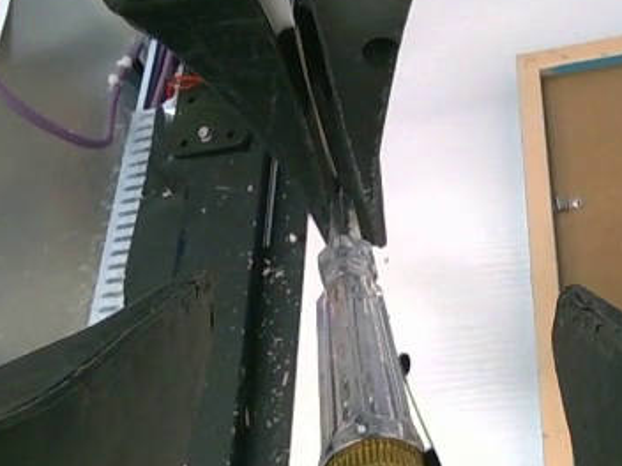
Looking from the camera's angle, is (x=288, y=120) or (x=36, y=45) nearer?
(x=288, y=120)

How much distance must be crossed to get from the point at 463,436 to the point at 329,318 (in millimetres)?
277

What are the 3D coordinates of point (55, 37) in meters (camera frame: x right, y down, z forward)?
(-0.242, -0.187, 0.683)

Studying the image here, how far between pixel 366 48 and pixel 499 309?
0.279m

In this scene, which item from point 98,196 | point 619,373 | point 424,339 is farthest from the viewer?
point 98,196

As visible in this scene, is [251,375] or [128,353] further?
[251,375]

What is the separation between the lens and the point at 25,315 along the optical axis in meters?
0.542

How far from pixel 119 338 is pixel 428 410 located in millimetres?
303

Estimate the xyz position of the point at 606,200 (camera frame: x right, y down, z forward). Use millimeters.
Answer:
(170, -19, 381)

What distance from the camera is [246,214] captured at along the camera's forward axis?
0.494 metres

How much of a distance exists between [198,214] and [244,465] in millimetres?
180

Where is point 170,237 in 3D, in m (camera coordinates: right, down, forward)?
(-0.100, 0.003, 0.512)

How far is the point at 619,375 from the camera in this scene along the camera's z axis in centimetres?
10.1

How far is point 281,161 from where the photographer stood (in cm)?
17.1

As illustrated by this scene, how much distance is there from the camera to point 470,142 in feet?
1.460

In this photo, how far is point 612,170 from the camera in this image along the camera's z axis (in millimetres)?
387

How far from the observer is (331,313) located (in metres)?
0.125

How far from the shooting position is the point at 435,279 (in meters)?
0.417

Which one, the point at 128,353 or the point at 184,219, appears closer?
the point at 128,353

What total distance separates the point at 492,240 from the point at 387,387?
1.073 feet

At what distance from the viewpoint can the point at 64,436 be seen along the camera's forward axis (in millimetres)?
89

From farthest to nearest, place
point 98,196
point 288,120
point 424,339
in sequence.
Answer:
point 98,196 > point 424,339 > point 288,120

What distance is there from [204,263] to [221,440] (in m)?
0.122
